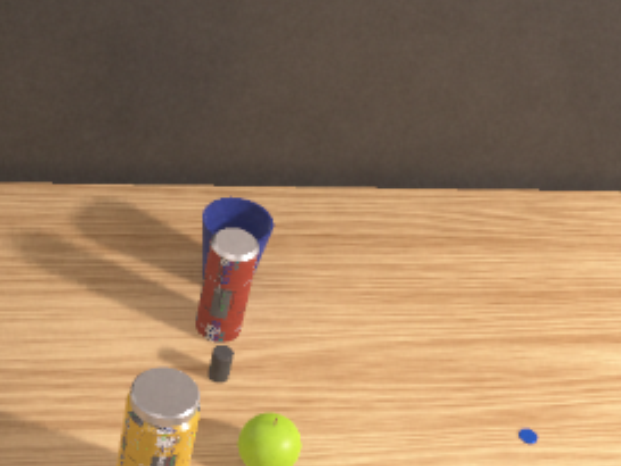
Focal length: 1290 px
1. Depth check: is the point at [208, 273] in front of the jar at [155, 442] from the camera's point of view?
no
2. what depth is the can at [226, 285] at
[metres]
about 1.40 m
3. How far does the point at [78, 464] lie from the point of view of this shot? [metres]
about 1.29 m
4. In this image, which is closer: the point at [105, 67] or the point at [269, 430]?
the point at [269, 430]
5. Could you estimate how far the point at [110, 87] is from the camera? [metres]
about 1.56 m
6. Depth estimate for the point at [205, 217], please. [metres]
about 1.49 m
